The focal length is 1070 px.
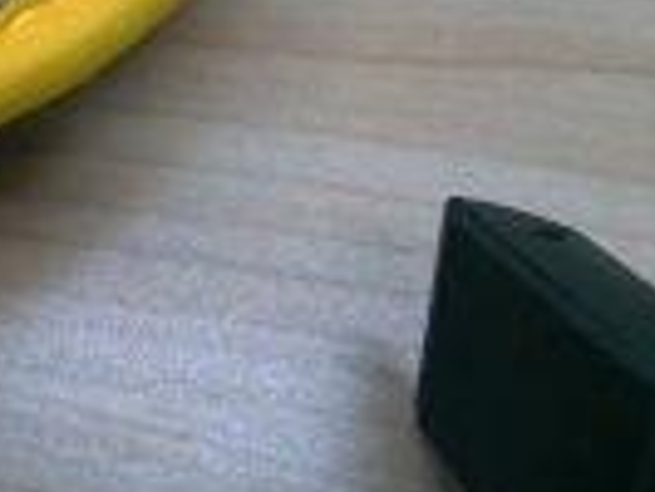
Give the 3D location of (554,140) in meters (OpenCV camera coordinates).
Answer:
(0.025, -0.012, 0.134)

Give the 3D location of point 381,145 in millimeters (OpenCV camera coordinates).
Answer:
(6, -12, 129)

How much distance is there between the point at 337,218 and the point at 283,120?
0.046ft

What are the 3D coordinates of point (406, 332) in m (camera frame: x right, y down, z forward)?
(0.008, 0.009, 0.118)

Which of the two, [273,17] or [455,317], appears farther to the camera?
[273,17]

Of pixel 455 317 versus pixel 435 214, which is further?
pixel 435 214

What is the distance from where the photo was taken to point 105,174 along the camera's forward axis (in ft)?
0.392

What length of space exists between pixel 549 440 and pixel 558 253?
0.015 m

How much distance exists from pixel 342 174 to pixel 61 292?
0.116 ft

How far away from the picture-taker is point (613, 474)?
0.248 feet

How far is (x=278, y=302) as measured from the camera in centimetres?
11.7

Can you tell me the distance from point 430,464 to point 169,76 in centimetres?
5.3

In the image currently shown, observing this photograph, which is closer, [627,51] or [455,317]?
[455,317]

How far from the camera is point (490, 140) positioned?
0.435 feet

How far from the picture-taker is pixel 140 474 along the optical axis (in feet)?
0.341

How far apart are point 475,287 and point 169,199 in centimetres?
4.1

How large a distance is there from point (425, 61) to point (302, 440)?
5.2 cm

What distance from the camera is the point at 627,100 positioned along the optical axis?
0.458ft

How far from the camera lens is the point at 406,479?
0.362ft

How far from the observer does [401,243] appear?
12.3 cm

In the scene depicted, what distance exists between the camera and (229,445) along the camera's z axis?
4.24 inches
